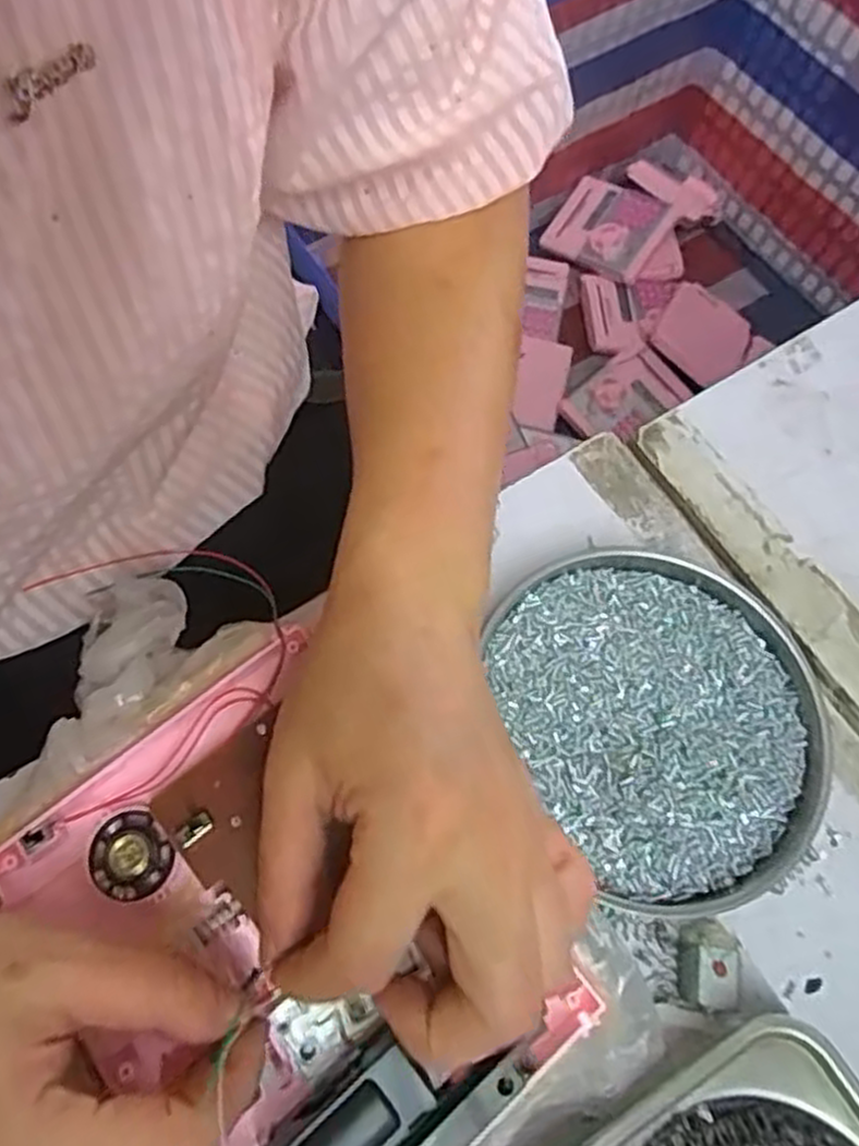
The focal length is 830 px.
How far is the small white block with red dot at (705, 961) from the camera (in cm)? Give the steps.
Opposite edges: (709, 920), (709, 1013)
True span ≈ 3.4 cm
Span in the image = 1013 - 920 = 93 px
Distance from the camera = focal length · true span / span in the image = 830 · 3.4 / 93 = 30.3 cm
